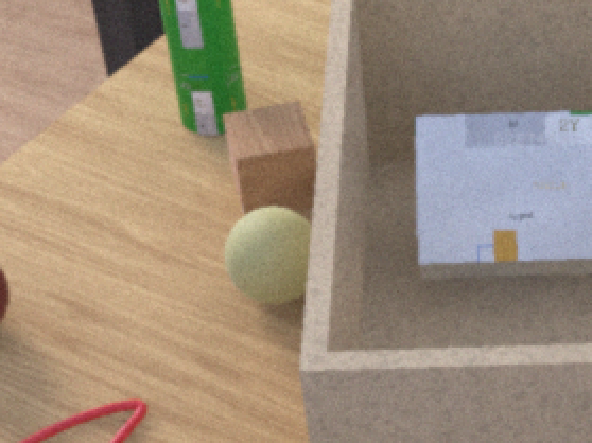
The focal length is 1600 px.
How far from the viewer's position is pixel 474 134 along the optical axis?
1074 mm

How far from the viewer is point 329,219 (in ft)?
3.015

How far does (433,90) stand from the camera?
1.180 metres

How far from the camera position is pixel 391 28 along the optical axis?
1.148 meters

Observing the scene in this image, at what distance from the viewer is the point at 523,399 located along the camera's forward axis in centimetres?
83.2

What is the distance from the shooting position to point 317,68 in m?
1.334
